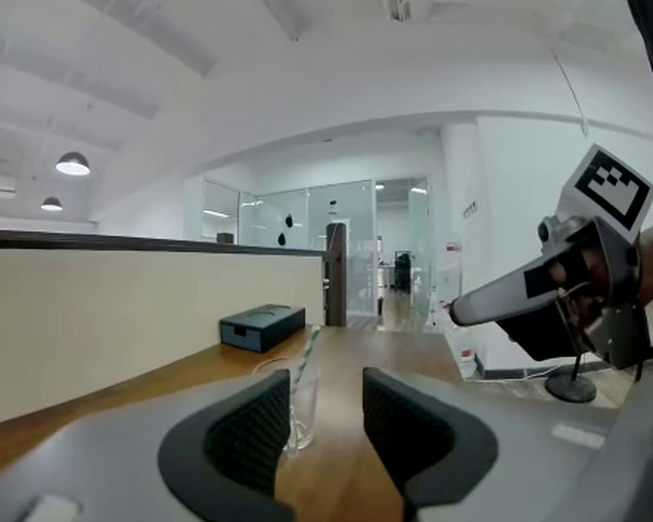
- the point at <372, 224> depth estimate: 369 cm.
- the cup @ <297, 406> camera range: 22 cm.
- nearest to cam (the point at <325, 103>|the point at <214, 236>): The point at <325, 103>.
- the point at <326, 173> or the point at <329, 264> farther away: The point at <326, 173>.
